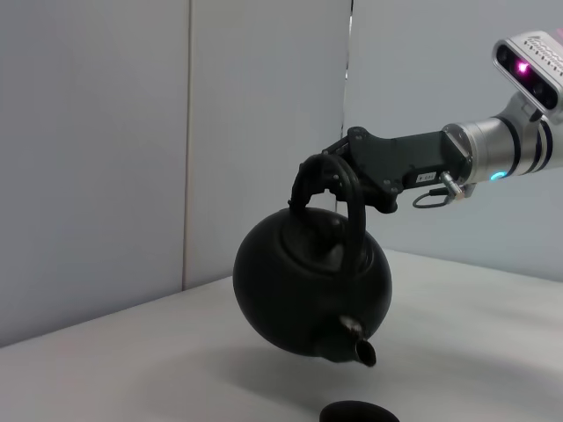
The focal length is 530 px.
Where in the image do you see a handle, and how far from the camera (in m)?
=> (355, 211), 0.36 m
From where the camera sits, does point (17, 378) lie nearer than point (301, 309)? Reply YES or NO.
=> NO.
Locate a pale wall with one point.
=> (132, 132)
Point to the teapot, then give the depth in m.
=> (303, 286), 0.37 m
